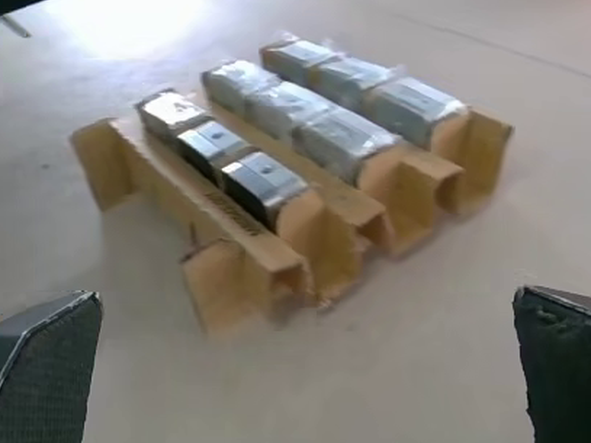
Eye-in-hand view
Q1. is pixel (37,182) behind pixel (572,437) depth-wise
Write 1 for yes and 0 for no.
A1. 1

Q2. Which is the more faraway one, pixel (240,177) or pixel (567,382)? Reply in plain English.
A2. Pixel (240,177) is farther.

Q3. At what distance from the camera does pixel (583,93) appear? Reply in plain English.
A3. About 0.351 m from the camera.

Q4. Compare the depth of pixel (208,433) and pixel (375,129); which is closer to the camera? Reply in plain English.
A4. Pixel (208,433), by the look of it.

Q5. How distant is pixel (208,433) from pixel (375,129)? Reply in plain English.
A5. Around 0.154 m.

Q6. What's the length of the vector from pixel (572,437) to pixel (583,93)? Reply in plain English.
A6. Around 0.316 m, point to point.

